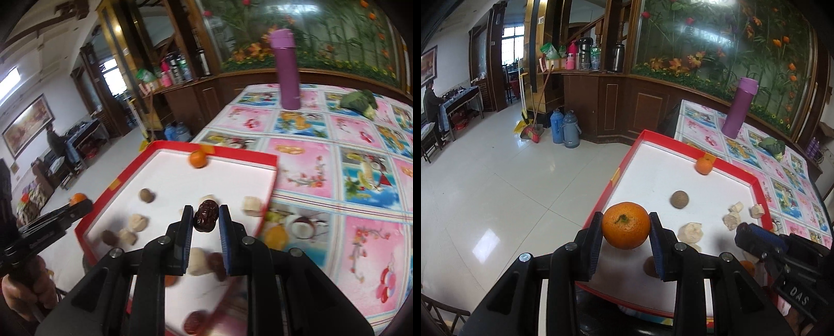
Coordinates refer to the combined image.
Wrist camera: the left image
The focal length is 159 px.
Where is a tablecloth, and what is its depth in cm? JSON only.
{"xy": [336, 160], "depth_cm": 20.2}
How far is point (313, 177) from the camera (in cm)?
19.9
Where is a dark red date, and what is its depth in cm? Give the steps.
Location: (205, 216)
Opposite edges: (200, 232), (212, 199)
Apparent size = √((212 − 200)² + (232 − 199)²) = 35 px
Real size ≈ 2.8 cm
Distance from the camera = focal length × real size ÷ apparent size = 159 × 2.8 ÷ 35 = 12.7 cm
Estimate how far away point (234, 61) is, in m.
1.165
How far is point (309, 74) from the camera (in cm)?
83.4
